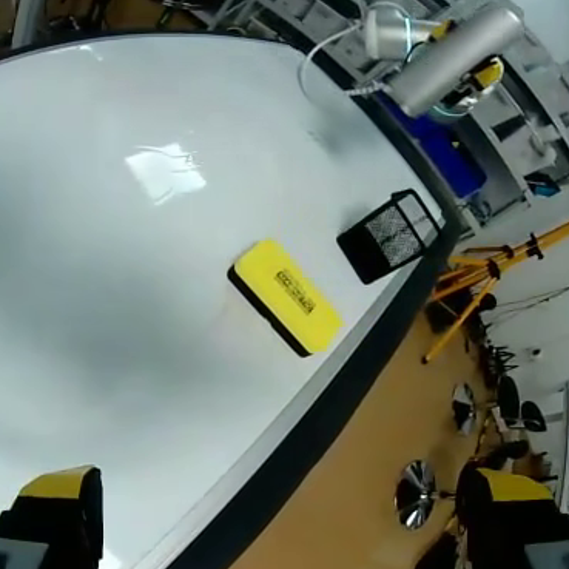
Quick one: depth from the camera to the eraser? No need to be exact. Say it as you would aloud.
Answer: Twenty-eight centimetres
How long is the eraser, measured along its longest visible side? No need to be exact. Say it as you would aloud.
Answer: Eleven centimetres
